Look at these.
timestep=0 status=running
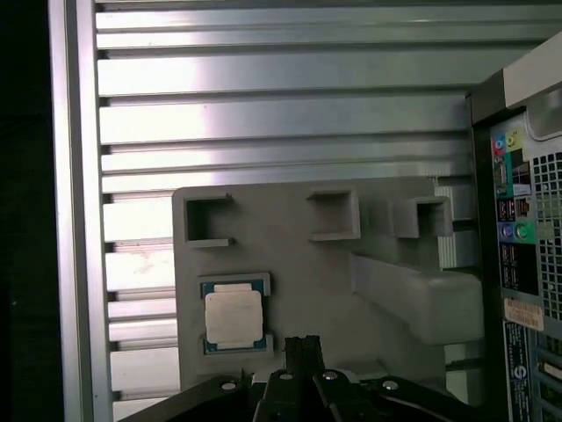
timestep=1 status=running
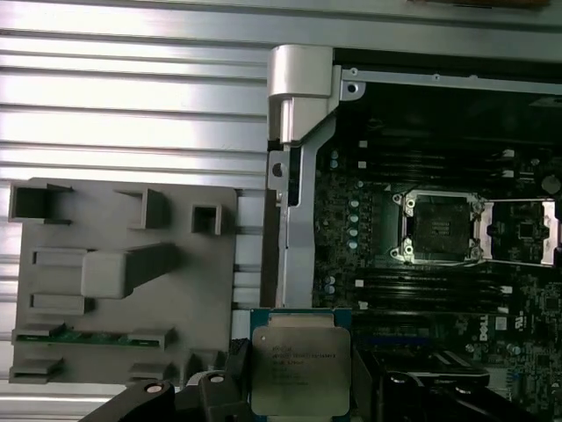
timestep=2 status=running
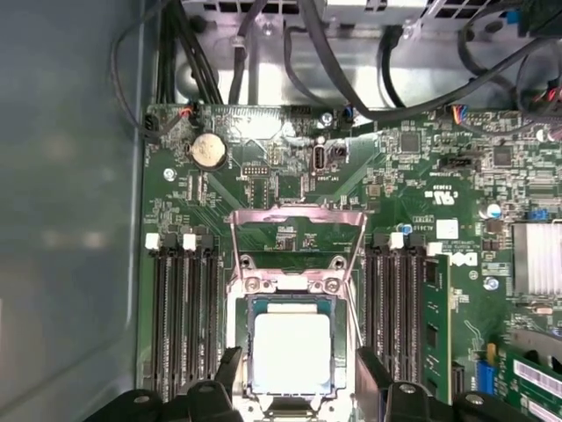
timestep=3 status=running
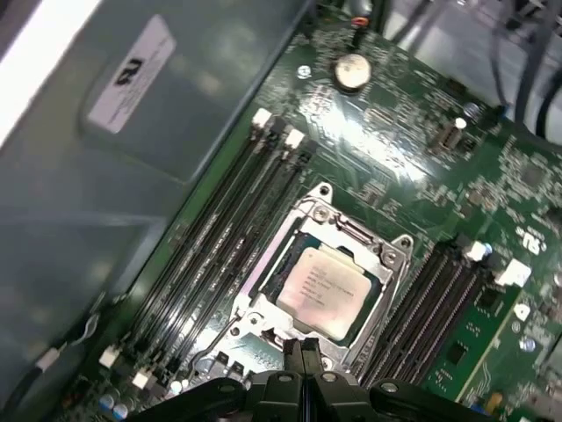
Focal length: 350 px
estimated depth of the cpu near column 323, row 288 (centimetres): 19.2
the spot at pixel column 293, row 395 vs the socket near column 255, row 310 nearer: spot at pixel column 293, row 395
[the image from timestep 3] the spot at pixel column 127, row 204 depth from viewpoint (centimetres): 13.3
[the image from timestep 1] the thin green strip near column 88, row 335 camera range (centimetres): 34.5
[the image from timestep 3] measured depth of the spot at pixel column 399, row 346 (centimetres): 19.8
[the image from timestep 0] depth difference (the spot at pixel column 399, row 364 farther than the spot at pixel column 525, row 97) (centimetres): 5.8
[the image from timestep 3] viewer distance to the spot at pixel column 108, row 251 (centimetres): 14.5
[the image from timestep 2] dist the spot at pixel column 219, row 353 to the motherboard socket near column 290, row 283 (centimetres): 5.9
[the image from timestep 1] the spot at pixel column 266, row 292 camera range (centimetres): 35.0
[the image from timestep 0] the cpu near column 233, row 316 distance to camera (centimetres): 26.3
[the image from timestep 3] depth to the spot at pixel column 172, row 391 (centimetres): 19.0
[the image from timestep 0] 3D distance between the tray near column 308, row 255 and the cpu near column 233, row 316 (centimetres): 7.6
